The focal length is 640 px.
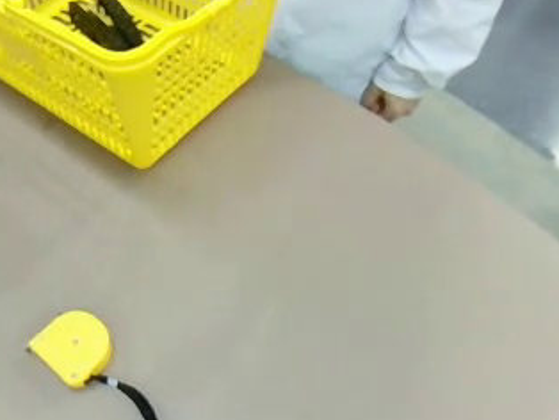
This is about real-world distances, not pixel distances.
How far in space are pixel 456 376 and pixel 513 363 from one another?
61 mm

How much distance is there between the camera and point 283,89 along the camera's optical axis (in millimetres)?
712

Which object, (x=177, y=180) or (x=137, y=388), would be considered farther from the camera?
(x=177, y=180)

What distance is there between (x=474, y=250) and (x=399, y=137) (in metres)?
0.147

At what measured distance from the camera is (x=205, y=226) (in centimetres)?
60.5

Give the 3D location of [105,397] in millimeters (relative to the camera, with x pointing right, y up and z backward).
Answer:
(-142, -154, -503)

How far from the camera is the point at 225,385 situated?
1.708 feet

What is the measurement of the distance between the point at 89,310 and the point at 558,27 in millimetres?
2373

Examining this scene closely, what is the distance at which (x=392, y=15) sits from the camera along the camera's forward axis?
0.757 m

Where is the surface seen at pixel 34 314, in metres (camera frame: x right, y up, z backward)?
(-0.216, -0.090, -0.539)

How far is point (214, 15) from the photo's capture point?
0.501 metres

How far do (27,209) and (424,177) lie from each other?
402mm

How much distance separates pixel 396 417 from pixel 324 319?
10.6cm

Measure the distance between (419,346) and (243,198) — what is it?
0.217 metres

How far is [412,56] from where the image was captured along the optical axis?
31.34 inches

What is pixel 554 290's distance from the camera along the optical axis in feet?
1.991

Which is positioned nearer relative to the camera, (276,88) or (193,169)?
(193,169)

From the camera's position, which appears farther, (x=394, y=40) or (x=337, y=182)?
(x=394, y=40)

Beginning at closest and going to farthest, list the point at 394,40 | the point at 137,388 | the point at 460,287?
the point at 137,388 → the point at 460,287 → the point at 394,40

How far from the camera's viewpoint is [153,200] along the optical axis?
0.617m

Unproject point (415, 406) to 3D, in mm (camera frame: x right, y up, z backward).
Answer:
(120, -163, -527)

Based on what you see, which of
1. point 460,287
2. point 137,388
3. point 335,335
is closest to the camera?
point 137,388

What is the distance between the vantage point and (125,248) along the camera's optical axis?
0.584m
